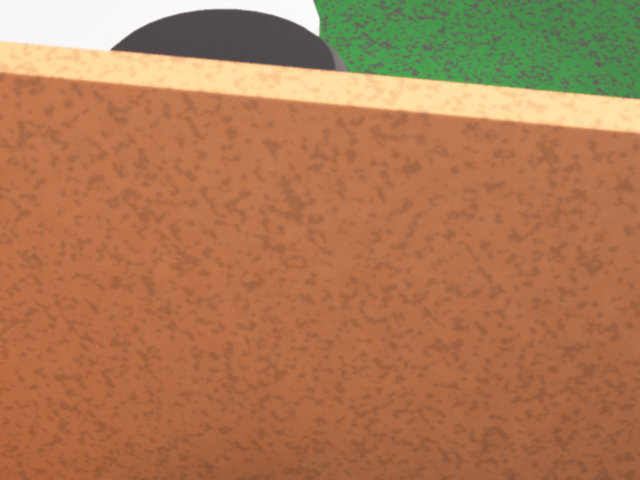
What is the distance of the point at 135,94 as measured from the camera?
22.0 centimetres

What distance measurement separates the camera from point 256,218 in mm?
236

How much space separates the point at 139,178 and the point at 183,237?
0.017 metres

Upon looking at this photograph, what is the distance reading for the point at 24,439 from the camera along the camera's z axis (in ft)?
0.967

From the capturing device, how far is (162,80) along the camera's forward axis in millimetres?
220

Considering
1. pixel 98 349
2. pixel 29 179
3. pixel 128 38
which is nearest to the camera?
pixel 29 179

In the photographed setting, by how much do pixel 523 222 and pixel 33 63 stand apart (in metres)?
0.099

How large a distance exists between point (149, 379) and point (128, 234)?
4.5cm

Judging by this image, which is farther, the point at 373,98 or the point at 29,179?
the point at 29,179

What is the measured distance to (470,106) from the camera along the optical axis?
216 mm

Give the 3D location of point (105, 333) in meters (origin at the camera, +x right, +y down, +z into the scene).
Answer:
(-0.049, 0.021, 0.265)

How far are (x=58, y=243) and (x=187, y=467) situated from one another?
0.248ft

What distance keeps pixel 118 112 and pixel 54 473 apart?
4.73 inches

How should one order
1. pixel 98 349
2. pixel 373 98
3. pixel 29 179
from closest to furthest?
pixel 373 98, pixel 29 179, pixel 98 349

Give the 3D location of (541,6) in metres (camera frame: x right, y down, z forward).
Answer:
(0.468, -0.493, 2.463)

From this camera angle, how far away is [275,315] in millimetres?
254

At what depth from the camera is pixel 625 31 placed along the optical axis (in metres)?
2.393

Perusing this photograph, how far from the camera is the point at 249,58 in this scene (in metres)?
0.337

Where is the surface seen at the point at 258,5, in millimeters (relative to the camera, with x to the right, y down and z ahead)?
(-81, -309, 1534)

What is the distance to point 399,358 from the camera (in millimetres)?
257

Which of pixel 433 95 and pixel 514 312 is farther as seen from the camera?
pixel 514 312

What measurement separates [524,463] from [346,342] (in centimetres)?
5.5

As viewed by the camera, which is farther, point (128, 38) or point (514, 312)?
point (128, 38)
